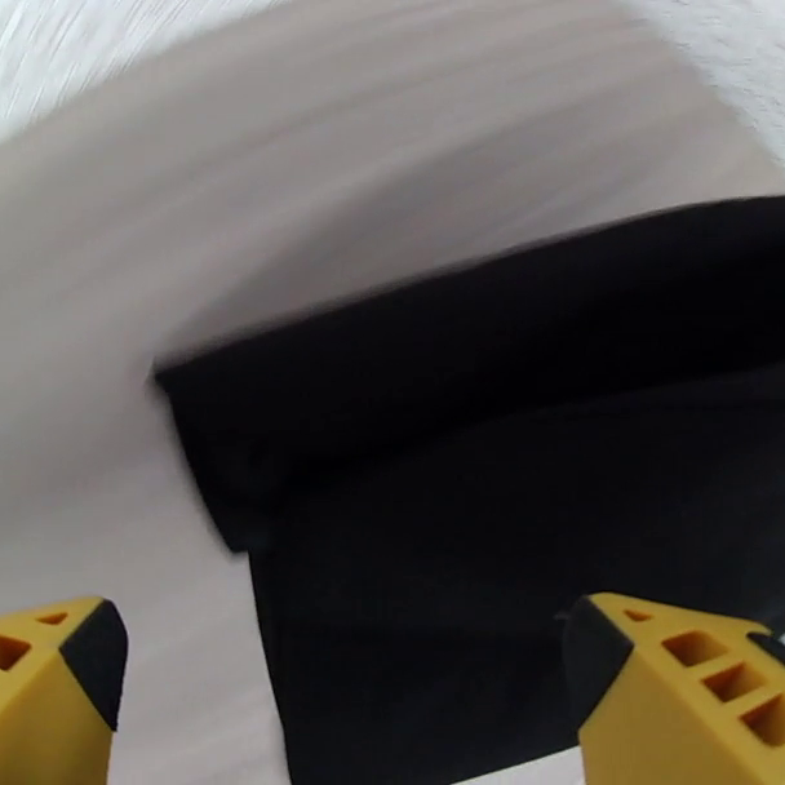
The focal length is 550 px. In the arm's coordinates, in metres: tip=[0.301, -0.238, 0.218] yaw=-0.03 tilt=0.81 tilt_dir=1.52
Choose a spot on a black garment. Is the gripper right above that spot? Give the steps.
Black garment: pixel (437, 458)
Going straight down, the gripper lands at: (318, 593)
Gap right in the image ≈ 0.067 m
Gap up in the image ≈ 0.075 m
Image right, in the arm's axes = (cos(yaw), sin(yaw)) = (cos(-0.03), sin(-0.03)) = (1.000, -0.030)
Image up, in the arm's axes = (-sin(yaw), cos(yaw)) = (0.030, 1.000)
Move = gap right * image right + gap up * image up = 0.067 * (1.000, -0.030) + 0.075 * (0.030, 1.000) = (0.069, 0.073) m
New position = tip + move = (0.301, -0.238) + (0.069, 0.073) = (0.370, -0.165) m
Distance to move = sqrt(0.069^2 + 0.073^2) = 0.100 m
Lined up (within 0.02 m)? 0.100 >= 0.02, so no
